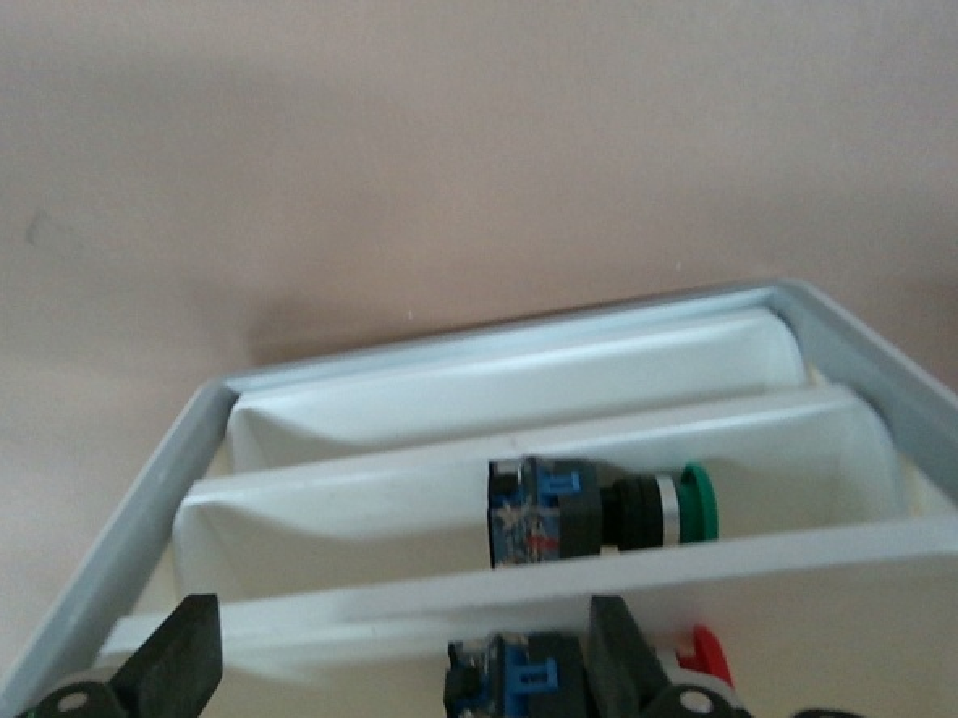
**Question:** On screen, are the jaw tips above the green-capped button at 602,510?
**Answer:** No.

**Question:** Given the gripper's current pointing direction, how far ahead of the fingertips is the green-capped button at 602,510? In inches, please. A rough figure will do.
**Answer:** Roughly 2 in.

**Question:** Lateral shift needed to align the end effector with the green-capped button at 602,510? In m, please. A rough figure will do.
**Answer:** Approximately 0.06 m to the right.

